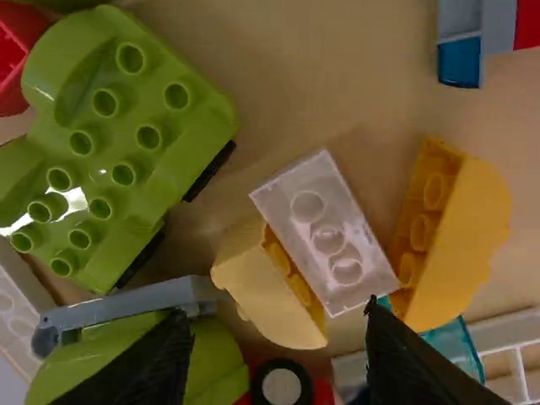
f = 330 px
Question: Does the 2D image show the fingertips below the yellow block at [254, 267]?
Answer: Yes.

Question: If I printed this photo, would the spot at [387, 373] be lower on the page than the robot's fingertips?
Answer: Yes.

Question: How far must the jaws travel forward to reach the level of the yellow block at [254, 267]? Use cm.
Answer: 1.9cm.

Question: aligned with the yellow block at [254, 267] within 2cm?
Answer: Yes.

